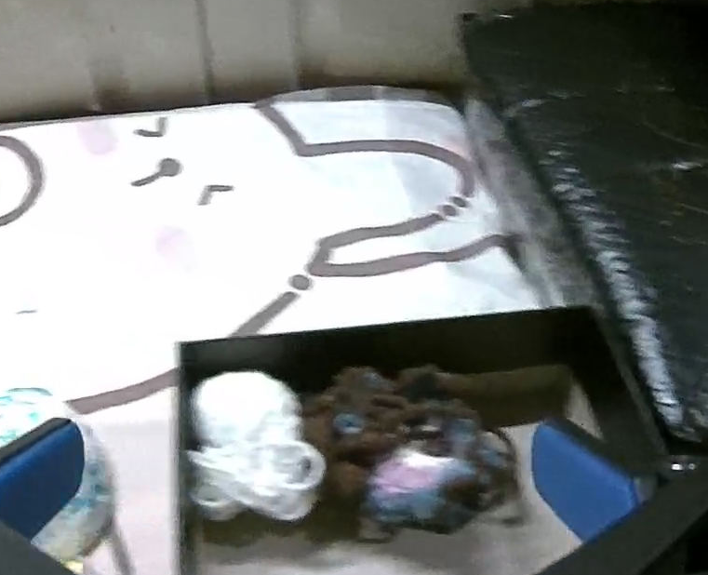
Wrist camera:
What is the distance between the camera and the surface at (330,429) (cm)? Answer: That's 29.5 centimeters.
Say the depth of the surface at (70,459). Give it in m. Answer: Roughly 0.115 meters.
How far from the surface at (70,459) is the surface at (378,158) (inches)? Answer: I get 15.8 inches.
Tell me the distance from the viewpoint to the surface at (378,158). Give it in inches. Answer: About 19.3 inches.
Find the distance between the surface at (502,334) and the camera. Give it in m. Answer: The depth is 0.328 meters.
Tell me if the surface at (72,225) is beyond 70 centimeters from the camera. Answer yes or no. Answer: no
